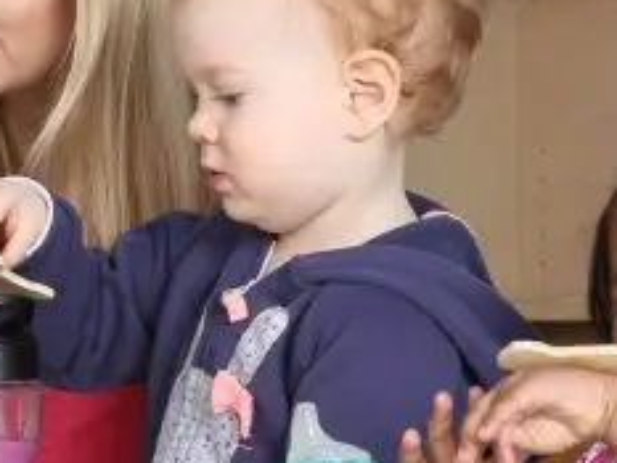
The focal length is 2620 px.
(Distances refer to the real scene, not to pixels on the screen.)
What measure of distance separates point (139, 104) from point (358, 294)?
41cm

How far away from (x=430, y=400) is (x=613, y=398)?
307mm

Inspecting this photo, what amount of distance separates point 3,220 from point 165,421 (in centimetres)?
17

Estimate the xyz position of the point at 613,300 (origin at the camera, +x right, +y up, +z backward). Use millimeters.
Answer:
(193, -44, -1663)

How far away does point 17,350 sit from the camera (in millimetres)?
1459

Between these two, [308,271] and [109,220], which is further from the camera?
[109,220]

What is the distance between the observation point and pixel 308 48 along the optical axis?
1.61 metres

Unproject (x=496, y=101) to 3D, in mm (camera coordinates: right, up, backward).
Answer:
(332, 229, -4643)

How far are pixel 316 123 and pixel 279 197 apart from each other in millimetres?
53

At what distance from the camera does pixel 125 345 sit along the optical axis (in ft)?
5.86

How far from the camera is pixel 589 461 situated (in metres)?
1.68

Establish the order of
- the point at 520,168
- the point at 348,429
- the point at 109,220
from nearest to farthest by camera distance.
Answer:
the point at 348,429
the point at 109,220
the point at 520,168

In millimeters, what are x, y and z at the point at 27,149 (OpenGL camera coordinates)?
(-212, 62, -1974)

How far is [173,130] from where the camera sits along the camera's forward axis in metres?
1.94

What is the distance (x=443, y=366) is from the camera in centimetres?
156

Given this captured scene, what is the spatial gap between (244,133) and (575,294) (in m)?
2.65

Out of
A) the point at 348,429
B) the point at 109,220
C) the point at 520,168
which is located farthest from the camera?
the point at 520,168

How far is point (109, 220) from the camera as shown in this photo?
6.22 ft

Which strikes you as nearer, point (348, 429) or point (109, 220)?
point (348, 429)

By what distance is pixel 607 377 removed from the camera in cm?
125

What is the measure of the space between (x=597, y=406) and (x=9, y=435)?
422 mm

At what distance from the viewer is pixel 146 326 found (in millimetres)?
1791
